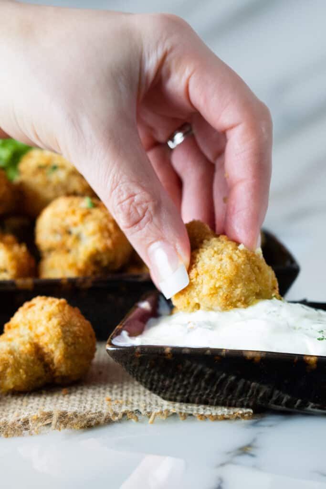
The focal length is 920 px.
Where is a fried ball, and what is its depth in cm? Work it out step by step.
Location: (224, 273)
Edge pixels: (190, 263), (278, 291)
Span in the image = sqrt((278 - 190)^2 + (291 - 263)^2) = 92 px
Physical span: about 3.2 cm
Depth = focal length * physical span / span in the image = 920 * 3.2 / 92 = 32.0 cm
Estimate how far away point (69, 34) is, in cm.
31.9
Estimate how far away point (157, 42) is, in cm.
32.6
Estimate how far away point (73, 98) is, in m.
0.307
